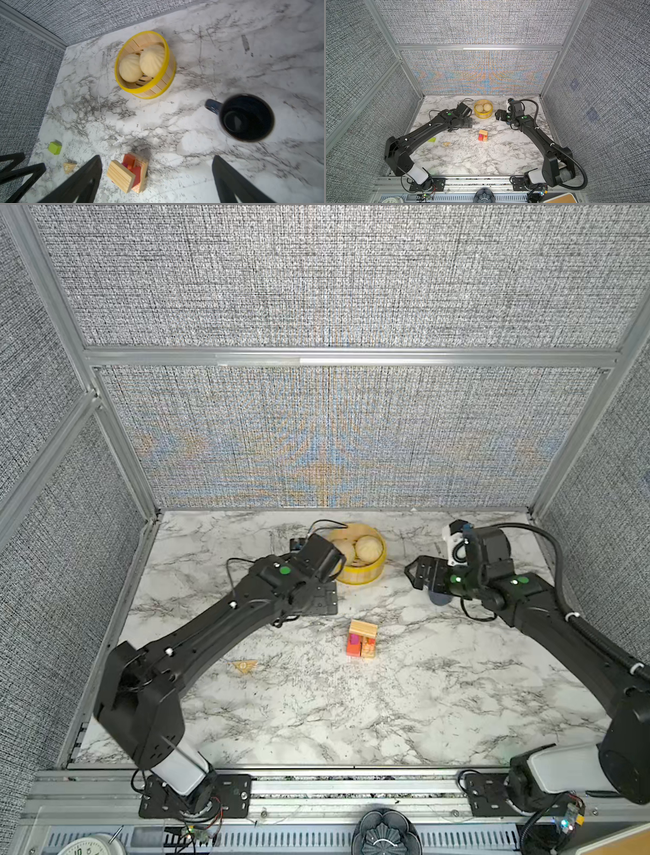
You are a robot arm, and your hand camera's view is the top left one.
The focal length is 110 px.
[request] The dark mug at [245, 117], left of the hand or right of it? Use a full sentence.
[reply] Relative to my fingers, the dark mug at [245, 117] is on my right.
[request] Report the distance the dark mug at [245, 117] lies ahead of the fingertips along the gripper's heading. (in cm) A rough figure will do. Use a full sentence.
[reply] The remaining forward travel before the fingers are even with the dark mug at [245, 117] is 11 centimetres.
